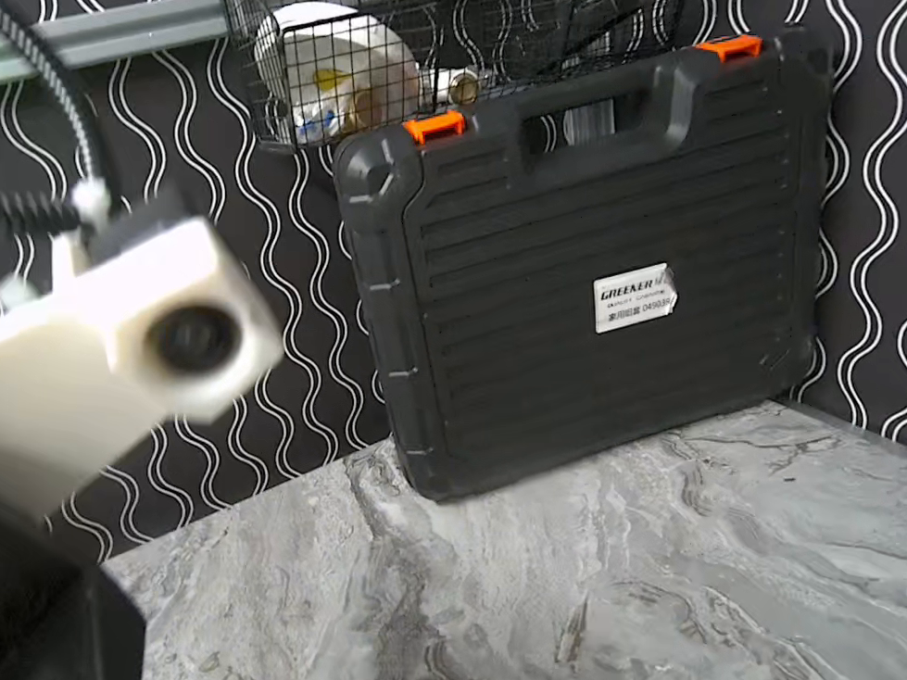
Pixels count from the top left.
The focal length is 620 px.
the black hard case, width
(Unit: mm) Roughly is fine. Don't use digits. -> three hundred sixty-four millimetres
